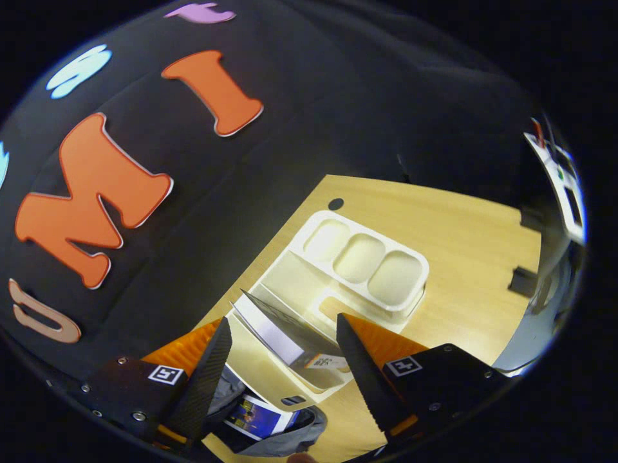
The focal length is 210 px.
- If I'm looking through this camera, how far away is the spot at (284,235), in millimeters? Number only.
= 712
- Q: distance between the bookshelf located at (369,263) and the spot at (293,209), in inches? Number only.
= 17.7
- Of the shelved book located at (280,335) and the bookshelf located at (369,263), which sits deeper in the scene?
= bookshelf
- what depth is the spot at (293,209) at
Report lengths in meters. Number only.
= 0.719
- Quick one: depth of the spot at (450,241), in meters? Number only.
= 0.420
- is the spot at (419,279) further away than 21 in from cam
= No.
